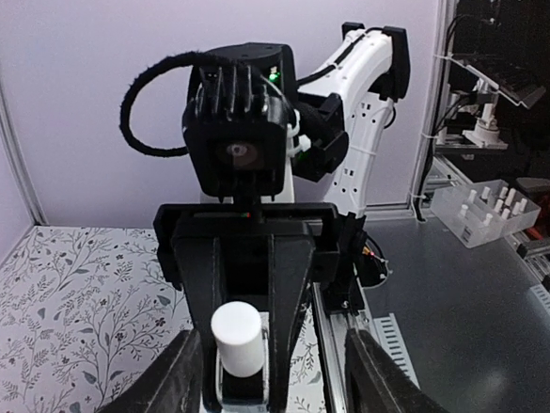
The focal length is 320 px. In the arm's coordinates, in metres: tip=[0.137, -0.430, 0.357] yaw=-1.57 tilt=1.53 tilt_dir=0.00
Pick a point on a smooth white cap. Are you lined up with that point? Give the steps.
Smooth white cap: pixel (236, 325)
Going straight down, the gripper lands at: (273, 382)
Error right in the picture ≈ -0.012 m
Error up in the picture ≈ 0.001 m
Picture right, in the arm's axes = (cos(yaw), sin(yaw)) = (cos(-1.57), sin(-1.57)) = (0.001, -1.000)
Picture up, in the arm's axes = (-sin(yaw), cos(yaw)) = (1.000, 0.001)
Move = error right * picture right + error up * picture up = -0.012 * (0.001, -1.000) + 0.001 * (1.000, 0.001) = (0.001, 0.012) m
New position = tip + move = (0.137, -0.430) + (0.001, 0.012) = (0.138, -0.418) m
Distance to move = sqrt(0.001^2 + 0.012^2) = 0.012 m
Lined up (within 0.02 m)? 0.012 < 0.02, so yes
